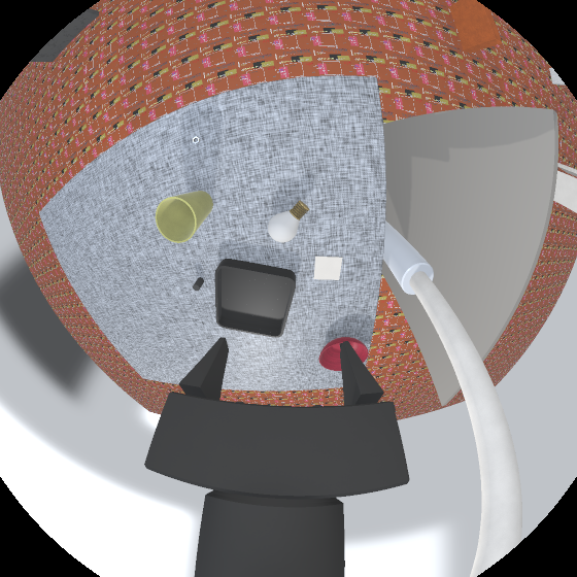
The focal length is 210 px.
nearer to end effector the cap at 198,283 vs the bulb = bulb
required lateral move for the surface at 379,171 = right
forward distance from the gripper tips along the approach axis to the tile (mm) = 315
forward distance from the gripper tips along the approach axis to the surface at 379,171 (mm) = 307
